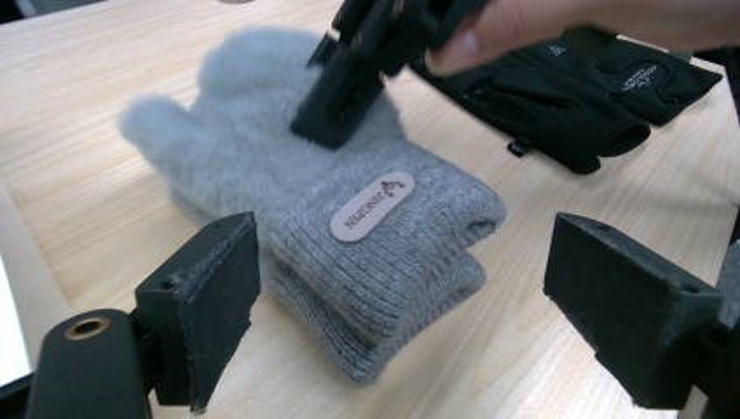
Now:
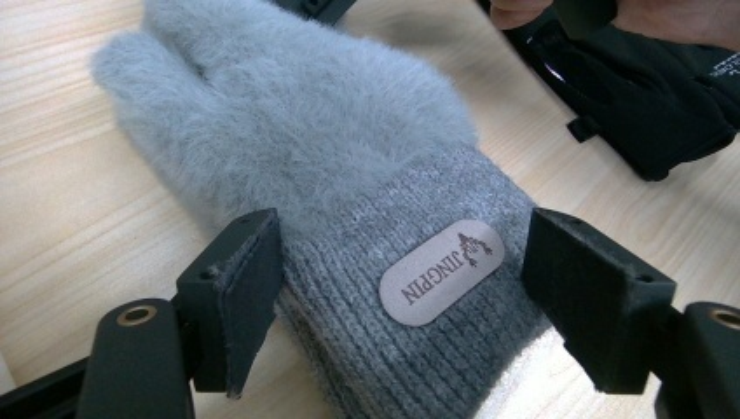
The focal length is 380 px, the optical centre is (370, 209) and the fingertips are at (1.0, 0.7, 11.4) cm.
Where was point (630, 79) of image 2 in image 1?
[551, 105]
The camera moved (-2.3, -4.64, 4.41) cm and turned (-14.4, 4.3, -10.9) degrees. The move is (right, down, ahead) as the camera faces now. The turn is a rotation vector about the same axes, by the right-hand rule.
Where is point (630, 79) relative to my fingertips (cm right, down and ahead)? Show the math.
In image 1: (551, 105)
Lens distortion: small
Without the rotation = (551, 105) rotated by (14.4, -4.3, 10.9) degrees = (559, 37)
Disparity in x = 559 - 630 = -71 px
Pixels from centre = 559 - 370 = 189 px
Depth = (focal length * move right - pixels from centre * move ahead) / disparity = (380 * (-2.3) - 189 * 4.41) / (-71) = (-874 - 833.49) / (-71) = -1707.49 / (-71) = 24.0 cm
Right of the camera: about 16.6 cm
Down from the camera: about -8.4 cm
From the fingertips = (right, down, depth) - fingertips = (16.6, -8.4, 24.0) - (1.0, 0.7, 11.4) = (15.6, -9.1, 12.6) cm
Would the fingertips close on that exact spot? no
